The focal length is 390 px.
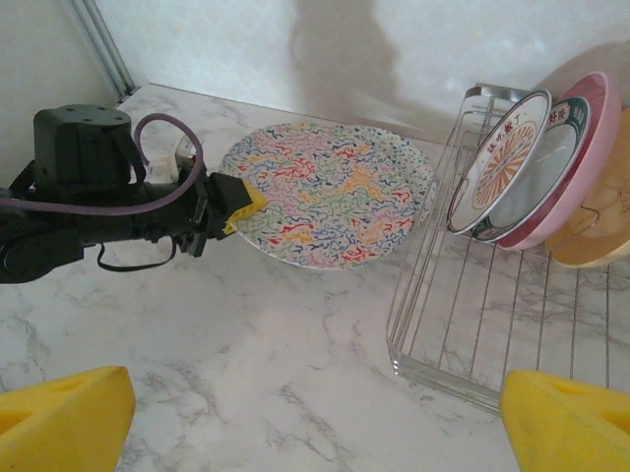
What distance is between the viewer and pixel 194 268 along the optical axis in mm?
508

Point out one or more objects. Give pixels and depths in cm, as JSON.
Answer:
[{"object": "speckled floral plate", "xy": [330, 197], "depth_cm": 50.7}, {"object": "pink plate", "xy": [589, 147], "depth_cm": 32.3}, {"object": "orange-yellow plate", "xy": [600, 236], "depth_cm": 38.0}]

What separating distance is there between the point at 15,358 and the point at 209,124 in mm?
456

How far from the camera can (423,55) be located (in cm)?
52.2

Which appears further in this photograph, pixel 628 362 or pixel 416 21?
pixel 416 21

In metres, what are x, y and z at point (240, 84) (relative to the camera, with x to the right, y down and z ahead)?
(-0.134, -0.282, 0.700)

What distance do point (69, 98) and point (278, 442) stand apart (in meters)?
0.741

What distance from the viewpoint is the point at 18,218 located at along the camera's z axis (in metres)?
0.288

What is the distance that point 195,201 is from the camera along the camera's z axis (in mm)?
399

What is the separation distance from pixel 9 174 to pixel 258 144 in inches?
19.16

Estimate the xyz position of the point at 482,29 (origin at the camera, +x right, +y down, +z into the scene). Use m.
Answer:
(0.205, -0.256, 0.467)

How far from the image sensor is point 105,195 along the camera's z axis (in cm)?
34.5

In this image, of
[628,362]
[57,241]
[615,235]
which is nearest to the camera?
[57,241]

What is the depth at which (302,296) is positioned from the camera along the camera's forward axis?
471mm

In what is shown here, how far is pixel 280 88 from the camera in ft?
2.204

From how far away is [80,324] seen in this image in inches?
18.52

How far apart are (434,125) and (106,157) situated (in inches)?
18.41

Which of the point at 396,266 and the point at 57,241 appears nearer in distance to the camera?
the point at 57,241
